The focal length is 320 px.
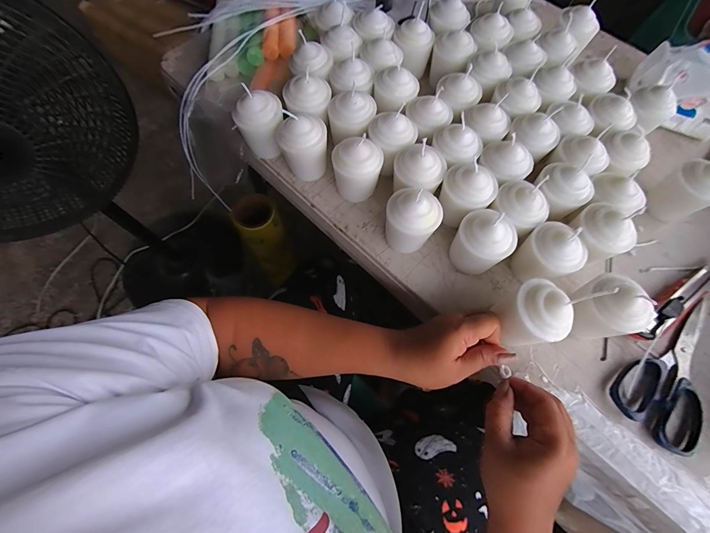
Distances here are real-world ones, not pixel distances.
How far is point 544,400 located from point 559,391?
0.238 ft

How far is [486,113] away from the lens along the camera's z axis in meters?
0.39

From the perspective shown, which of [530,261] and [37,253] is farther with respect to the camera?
[37,253]

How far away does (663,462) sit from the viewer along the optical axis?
1.002 feet

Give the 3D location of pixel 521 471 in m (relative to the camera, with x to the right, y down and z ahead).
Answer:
(0.129, 0.159, 0.251)

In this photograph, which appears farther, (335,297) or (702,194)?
(335,297)

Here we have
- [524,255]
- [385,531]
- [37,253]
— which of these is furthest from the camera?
[37,253]

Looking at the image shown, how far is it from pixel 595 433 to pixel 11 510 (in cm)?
42.0

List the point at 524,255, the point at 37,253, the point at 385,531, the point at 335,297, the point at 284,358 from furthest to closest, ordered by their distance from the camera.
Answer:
the point at 37,253 > the point at 335,297 > the point at 524,255 > the point at 284,358 > the point at 385,531

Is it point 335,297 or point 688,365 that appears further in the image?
point 335,297

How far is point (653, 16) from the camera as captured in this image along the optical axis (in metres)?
1.05

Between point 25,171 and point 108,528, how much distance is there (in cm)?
62.2

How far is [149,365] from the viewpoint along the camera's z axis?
234 millimetres

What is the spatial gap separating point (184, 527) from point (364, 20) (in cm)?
56.3

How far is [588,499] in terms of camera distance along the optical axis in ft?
1.24

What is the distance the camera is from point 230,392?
0.773 feet

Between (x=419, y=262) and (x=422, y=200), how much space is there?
0.08m

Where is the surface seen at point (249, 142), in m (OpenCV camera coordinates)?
(-0.131, -0.154, 0.401)

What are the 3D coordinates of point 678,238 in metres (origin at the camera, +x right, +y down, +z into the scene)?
(0.409, -0.036, 0.409)

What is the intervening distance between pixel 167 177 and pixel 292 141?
1.20m

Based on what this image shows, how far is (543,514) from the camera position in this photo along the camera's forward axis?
9.85 inches

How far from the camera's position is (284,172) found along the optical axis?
0.43m

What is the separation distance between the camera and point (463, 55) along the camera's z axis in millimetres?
438
